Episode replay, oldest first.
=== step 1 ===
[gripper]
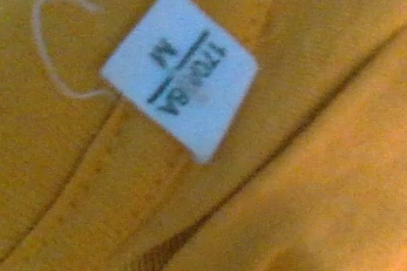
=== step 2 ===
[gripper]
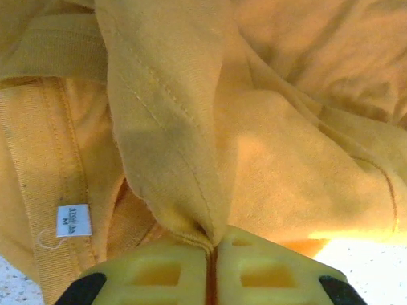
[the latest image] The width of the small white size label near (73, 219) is 1.7 cm.
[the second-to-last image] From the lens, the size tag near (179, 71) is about 6.7 cm away.
